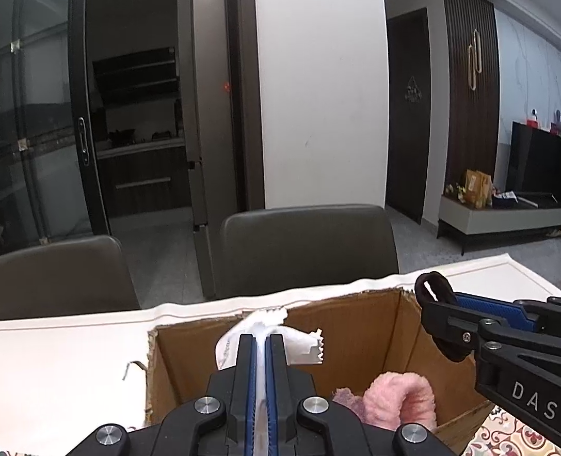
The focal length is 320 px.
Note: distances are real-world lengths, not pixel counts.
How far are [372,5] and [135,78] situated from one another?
259.5cm

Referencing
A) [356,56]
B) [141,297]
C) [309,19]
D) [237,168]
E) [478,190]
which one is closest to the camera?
[309,19]

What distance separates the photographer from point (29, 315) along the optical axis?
471 mm

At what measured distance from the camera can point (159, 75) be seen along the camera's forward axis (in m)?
2.861

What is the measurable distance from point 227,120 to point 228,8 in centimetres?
54.0

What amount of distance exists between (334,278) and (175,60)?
10.104 ft

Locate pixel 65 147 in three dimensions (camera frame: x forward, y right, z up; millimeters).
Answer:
(1159, -951, 389)

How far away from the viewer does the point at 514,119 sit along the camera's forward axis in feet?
7.752

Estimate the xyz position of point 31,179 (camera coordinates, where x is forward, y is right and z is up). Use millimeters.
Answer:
(1150, -1158, 266)

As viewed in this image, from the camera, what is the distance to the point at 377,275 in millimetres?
651

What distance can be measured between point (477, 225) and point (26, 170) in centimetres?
294.2

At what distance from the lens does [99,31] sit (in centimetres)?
245.8

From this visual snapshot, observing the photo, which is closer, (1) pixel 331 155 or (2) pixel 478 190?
(1) pixel 331 155

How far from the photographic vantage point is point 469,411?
0.146m

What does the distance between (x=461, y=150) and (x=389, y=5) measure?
176.5 centimetres

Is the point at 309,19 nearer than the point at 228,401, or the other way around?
the point at 228,401

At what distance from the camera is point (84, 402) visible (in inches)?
11.95

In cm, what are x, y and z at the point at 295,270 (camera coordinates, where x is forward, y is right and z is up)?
(61.9, 3.1, -8.4)

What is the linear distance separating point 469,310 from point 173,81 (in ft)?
11.243

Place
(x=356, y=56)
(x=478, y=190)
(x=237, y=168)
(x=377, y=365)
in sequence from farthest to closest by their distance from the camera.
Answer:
(x=478, y=190)
(x=237, y=168)
(x=356, y=56)
(x=377, y=365)

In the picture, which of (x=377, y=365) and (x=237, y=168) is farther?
(x=237, y=168)

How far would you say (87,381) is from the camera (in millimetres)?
338

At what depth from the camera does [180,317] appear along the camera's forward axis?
482 mm
